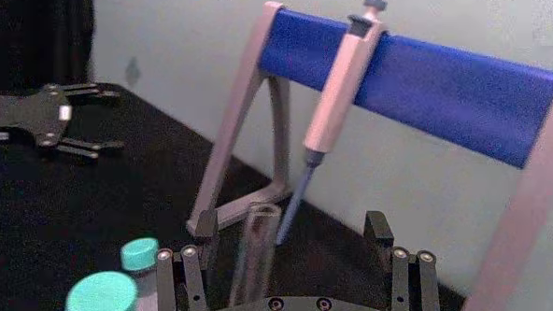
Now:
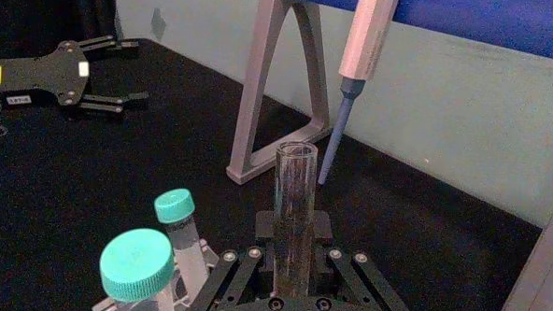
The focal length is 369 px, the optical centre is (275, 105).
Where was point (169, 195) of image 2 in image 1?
[137, 243]
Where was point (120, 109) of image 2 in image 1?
[95, 155]
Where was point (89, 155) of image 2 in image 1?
[45, 196]
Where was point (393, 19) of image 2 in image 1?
[353, 103]
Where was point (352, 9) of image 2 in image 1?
[319, 90]
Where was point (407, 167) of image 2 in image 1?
[357, 236]
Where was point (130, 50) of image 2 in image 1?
[111, 99]
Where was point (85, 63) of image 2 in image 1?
[66, 108]
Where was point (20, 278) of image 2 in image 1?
out of view
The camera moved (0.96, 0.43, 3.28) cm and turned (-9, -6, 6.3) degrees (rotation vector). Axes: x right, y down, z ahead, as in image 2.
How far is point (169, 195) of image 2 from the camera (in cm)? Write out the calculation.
In image 1: (137, 243)
Lens distortion: small
Without the rotation = (137, 243) rotated by (9, 6, -6.3) degrees = (196, 188)
Shift in x = 196 − 169 = 27 px
Pixels from centre = 196 − 275 = -79 px
Depth = (focal length × move right − pixels from centre × move ahead) ÷ shift = (369 × 0.96 − (-79) × 3.28) ÷ 27 = (354.24 − (-259.12)) ÷ 27 = 613.36 ÷ 27 = 22.7 cm
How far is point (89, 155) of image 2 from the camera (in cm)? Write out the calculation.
In image 1: (45, 196)
Lens distortion: small
Without the rotation = (45, 196) rotated by (9, 6, -6.3) degrees = (108, 154)
Shift in x = 108 − 89 = 19 px
Pixels from centre = 108 − 275 = -167 px
Depth = (focal length × move right − pixels from centre × move ahead) ÷ shift = (369 × 0.96 − (-167) × 3.28) ÷ 19 = (354.24 − (-547.76)) ÷ 19 = 902 ÷ 19 = 47.5 cm
